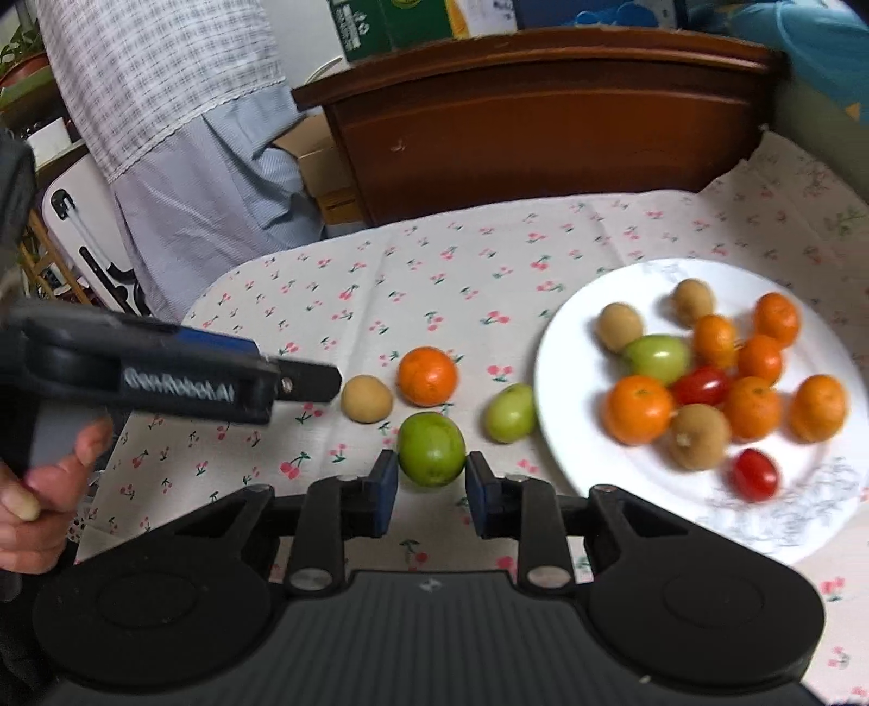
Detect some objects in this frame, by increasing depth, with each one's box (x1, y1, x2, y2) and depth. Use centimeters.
- red cherry tomato: [732, 449, 780, 502]; 12.6 cm
- brown round fruit: [668, 404, 731, 471]; 14.1 cm
- red cherry tomato: [670, 366, 729, 406]; 16.2 cm
- brown round fruit: [671, 279, 715, 327]; 19.6 cm
- brown round fruit: [595, 302, 644, 354]; 19.7 cm
- brown round fruit: [341, 375, 393, 424]; 21.4 cm
- brown cardboard box: [273, 114, 363, 225]; 55.3 cm

